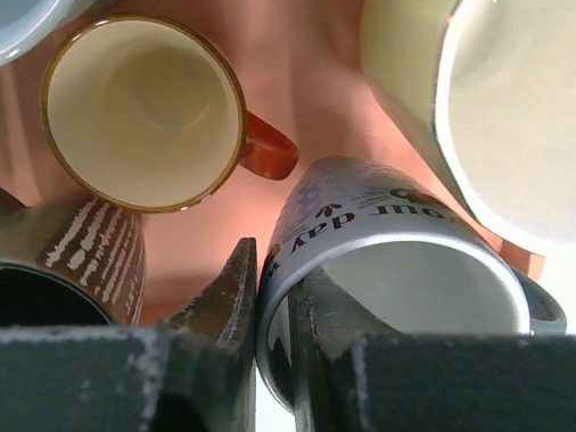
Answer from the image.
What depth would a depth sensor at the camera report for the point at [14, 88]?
The point at [14, 88] sits about 0.184 m away.
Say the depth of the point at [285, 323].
I'd say 0.125 m.
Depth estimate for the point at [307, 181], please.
Somewhere near 0.167 m.
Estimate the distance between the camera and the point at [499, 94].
Around 0.168 m.
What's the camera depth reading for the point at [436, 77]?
0.083 m, roughly.
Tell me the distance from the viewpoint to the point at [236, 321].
The point at [236, 321] sits about 0.083 m away.
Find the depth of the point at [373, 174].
About 0.149 m from the camera.
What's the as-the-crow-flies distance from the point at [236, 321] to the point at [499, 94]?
Looks like 0.140 m.
